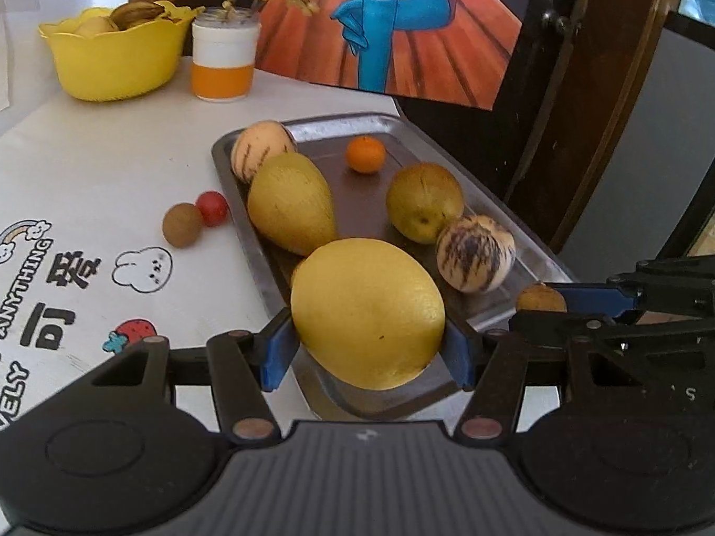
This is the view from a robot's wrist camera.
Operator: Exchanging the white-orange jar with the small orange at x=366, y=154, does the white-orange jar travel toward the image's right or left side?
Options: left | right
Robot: right
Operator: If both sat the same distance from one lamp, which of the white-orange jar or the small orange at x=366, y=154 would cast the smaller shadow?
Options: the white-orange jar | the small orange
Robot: the small orange
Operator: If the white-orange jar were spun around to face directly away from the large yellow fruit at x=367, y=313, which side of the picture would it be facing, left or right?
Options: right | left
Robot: left
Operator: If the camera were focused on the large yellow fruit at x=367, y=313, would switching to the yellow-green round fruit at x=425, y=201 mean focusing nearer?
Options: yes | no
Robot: no
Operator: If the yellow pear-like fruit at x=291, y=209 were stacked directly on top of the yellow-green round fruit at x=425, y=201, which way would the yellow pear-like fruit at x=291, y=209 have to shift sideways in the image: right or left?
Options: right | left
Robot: right
